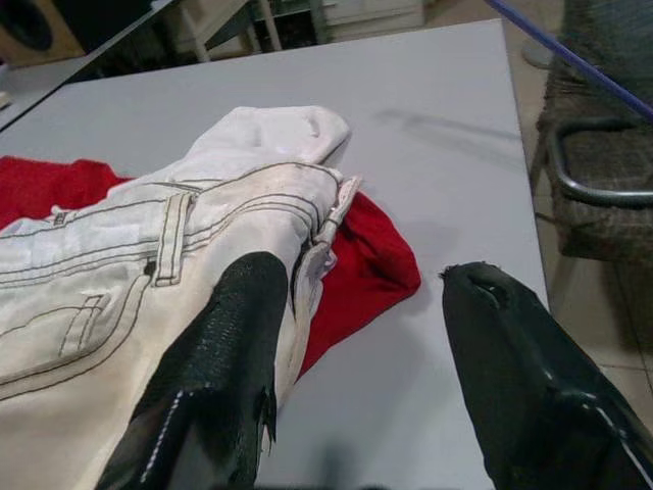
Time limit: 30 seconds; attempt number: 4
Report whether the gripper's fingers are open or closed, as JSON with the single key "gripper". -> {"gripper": "open"}
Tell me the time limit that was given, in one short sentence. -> The time limit is 30 seconds.
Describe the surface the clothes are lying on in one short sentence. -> The clothes are lying on a plain, light grey tabletop.
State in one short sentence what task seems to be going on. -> The gripper seems to be handling clothes on a table, perhaps to sort or fold them.
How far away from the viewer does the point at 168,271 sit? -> ~214 millimeters
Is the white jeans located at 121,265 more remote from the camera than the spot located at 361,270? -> no
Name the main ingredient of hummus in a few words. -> Chickpeas
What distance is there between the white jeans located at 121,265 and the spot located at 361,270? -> ~140 millimeters
